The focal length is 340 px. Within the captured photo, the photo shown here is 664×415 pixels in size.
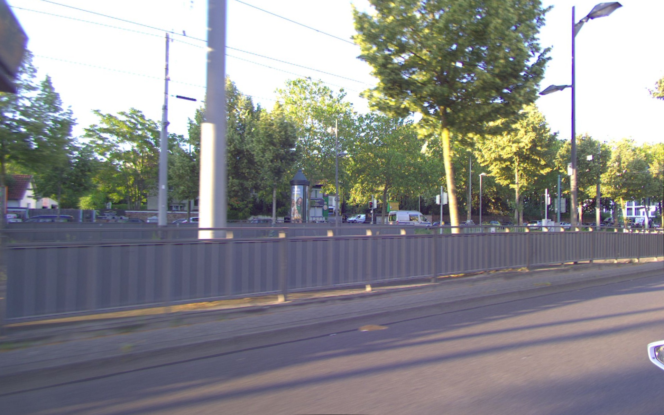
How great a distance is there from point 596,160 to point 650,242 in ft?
85.4

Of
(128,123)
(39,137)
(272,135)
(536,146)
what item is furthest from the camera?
(128,123)

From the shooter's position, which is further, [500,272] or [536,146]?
[536,146]

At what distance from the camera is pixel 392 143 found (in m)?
36.3

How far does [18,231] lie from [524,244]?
831 centimetres

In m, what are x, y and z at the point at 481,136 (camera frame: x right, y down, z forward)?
(3.36, -1.62, 7.81)

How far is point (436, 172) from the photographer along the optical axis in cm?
3725

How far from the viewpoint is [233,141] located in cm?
2456

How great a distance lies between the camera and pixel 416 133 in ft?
29.0

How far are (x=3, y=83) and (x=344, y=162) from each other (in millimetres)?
32299

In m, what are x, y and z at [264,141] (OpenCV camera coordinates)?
(-3.56, -3.37, 17.37)

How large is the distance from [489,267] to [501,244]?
67cm

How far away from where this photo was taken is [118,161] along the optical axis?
39.6m

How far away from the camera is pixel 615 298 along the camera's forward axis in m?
6.18

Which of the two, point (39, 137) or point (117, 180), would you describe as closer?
point (39, 137)

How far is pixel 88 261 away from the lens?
3548 millimetres

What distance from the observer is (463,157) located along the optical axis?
1844 inches

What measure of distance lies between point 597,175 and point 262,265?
1512 inches

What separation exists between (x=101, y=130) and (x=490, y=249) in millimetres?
42658

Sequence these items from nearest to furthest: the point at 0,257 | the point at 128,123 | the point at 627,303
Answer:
the point at 0,257
the point at 627,303
the point at 128,123

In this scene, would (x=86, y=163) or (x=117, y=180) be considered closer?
(x=86, y=163)

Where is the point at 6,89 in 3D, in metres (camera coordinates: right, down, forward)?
(-4.28, -1.51, 4.45)

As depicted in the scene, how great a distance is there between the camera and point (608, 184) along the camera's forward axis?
36961 millimetres
